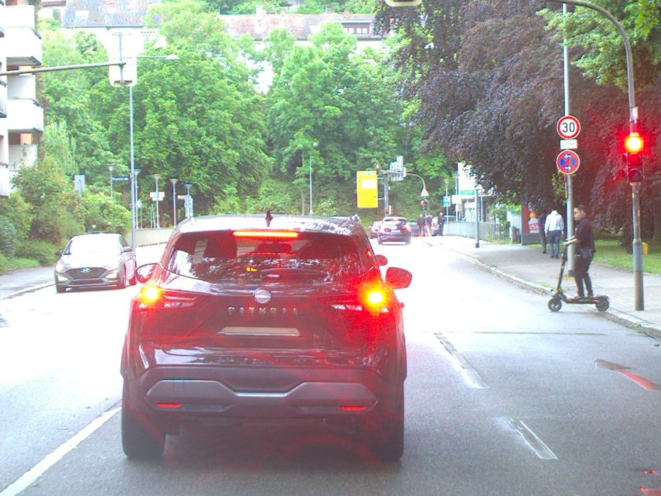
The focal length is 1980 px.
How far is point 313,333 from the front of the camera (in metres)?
12.1

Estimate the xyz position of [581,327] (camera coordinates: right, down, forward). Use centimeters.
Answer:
(387, 122, 3050)

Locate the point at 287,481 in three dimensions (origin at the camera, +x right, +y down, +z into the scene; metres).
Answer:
(-0.26, 1.40, 11.99)

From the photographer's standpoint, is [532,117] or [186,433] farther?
[532,117]

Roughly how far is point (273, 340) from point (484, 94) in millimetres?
57712

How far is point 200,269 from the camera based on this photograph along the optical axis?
39.9ft

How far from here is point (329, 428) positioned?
12211 mm

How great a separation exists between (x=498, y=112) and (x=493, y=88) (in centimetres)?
203

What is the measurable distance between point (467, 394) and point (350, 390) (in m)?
6.54

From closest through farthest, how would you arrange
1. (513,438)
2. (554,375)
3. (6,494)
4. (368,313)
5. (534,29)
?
(6,494)
(368,313)
(513,438)
(554,375)
(534,29)

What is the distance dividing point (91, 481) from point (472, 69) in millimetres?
59460

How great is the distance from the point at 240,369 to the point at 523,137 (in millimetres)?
54250

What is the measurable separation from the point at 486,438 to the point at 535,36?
152 ft

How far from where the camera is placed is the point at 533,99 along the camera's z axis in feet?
202

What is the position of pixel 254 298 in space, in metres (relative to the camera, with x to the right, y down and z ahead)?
(-0.46, 0.30, 12.12)

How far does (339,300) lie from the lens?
12076 millimetres

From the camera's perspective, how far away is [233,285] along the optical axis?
1213 centimetres

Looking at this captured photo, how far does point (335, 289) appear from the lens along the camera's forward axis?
12.1 meters

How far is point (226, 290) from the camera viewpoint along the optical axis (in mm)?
12124

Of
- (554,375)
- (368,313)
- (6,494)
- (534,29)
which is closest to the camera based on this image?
(6,494)

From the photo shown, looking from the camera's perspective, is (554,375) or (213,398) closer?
(213,398)

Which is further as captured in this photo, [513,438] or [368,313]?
[513,438]

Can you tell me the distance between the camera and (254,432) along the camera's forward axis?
41.0 feet
